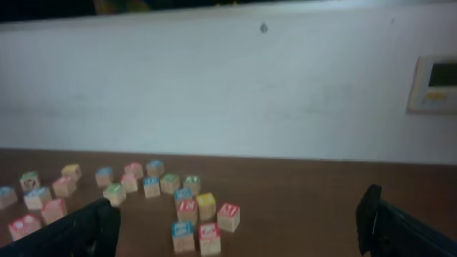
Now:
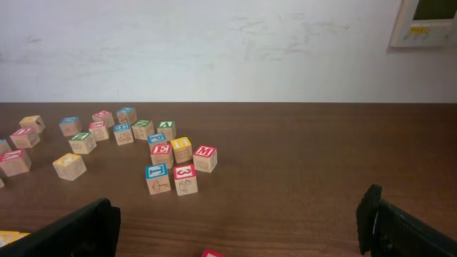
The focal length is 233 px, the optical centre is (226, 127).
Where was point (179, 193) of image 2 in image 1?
[203, 253]
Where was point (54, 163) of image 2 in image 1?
hidden
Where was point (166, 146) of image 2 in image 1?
[192, 203]
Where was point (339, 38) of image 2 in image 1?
[357, 101]
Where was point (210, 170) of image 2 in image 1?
[233, 230]
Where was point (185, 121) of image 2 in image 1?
[209, 175]
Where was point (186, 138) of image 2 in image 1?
[210, 195]
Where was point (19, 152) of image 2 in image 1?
[59, 201]
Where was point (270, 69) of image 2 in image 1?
[291, 128]
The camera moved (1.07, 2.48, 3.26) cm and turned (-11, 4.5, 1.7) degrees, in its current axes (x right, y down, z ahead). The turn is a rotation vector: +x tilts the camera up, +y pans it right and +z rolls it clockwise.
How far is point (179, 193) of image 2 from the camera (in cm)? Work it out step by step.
Same point in image 1: (203, 253)
Lens distortion: small
With the camera's turn undone = (203, 253) rotated by (11, -4.5, -1.7) degrees = (190, 202)
Shift in x = 190 - 179 = 11 px
Pixels from centre = 190 - 226 = -36 px
Depth = (focal length · move right - pixels from centre · move ahead) / shift = (233 · 1.07 - (-36) · 3.26) / 11 = (249.31 - (-117.36)) / 11 = 366.67 / 11 = 33.3 cm
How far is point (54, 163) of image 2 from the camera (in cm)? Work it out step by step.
Same point in image 1: hidden, so can't triangulate
Depth by eye ≈ 36.6 cm
